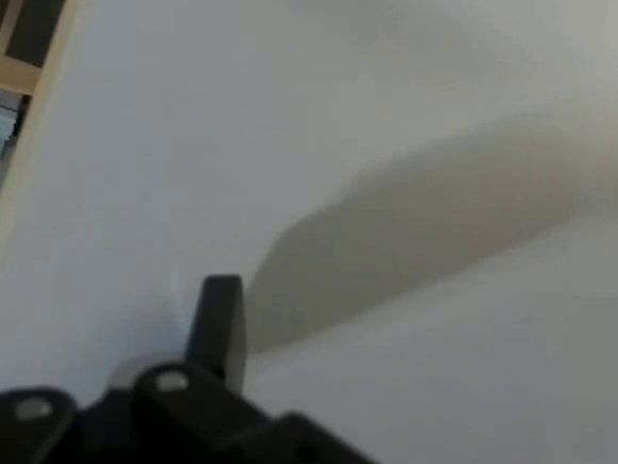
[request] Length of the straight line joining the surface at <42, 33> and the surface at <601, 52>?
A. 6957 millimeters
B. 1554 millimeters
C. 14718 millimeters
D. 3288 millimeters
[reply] B
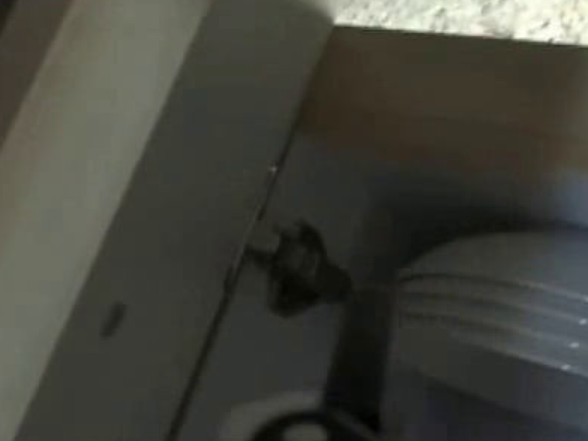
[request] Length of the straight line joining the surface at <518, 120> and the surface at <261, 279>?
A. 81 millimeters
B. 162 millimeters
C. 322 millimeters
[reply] B
